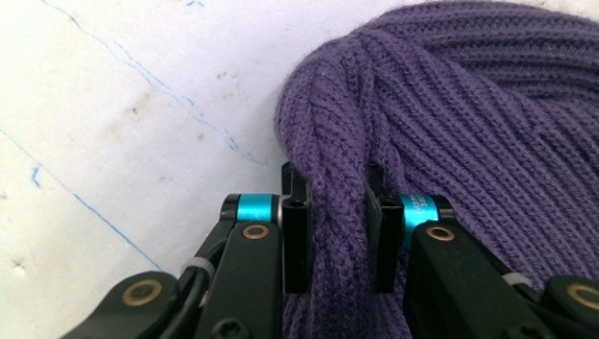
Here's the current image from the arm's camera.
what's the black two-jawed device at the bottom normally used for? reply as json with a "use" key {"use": "gripping and holding objects"}
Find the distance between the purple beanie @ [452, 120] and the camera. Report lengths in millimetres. roughly 93 millimetres
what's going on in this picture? a black robot gripper with bright blue bands is pinching a fold of ribbed purple knit fabric on a white surface with blue pen-like marks.
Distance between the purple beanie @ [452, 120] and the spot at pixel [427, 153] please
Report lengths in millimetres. roughly 13 millimetres
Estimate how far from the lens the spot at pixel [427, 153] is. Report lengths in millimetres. roughly 92 millimetres
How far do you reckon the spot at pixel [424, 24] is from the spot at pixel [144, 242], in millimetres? roughly 122 millimetres
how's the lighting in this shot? it's bright enough to see everything clearly, including the texture of the fabric.
